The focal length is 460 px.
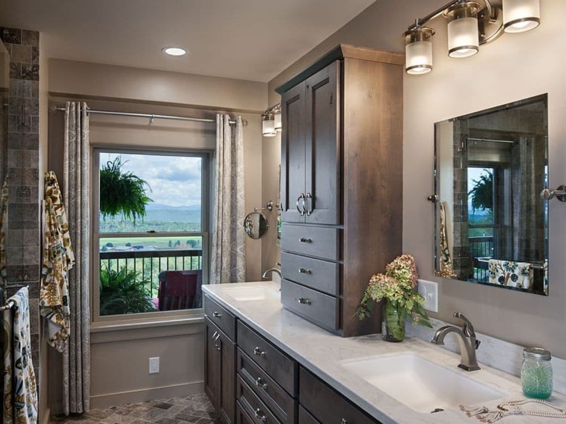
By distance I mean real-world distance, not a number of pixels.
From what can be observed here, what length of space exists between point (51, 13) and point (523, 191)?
101 inches

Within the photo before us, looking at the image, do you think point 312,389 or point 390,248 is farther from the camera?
point 390,248

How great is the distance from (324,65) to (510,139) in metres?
0.95

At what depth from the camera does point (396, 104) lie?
2.24 meters

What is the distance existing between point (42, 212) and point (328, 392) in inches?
88.6

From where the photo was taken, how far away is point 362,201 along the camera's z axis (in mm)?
2135

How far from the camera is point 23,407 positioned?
2.12m

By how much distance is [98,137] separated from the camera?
141 inches

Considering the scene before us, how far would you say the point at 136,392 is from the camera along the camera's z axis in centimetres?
366

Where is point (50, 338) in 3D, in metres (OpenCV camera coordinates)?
(-1.50, 0.82, 2.99)

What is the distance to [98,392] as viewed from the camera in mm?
3574

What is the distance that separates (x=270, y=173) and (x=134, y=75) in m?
1.29

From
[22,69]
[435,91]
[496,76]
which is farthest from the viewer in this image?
[22,69]

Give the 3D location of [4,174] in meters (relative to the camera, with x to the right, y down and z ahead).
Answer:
(-1.57, -0.21, 2.61)

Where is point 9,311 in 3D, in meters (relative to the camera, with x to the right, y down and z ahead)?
(-1.21, 0.44, 2.05)

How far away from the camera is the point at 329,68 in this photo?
2193mm

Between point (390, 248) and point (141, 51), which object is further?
point (141, 51)

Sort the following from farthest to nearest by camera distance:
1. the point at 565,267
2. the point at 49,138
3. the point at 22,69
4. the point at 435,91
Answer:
the point at 49,138 > the point at 22,69 > the point at 435,91 > the point at 565,267

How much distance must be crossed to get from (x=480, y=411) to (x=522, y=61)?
46.7 inches

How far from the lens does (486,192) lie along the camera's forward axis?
5.84ft

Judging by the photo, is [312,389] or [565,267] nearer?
[565,267]

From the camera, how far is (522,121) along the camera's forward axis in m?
1.63

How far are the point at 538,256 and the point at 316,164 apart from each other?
110cm
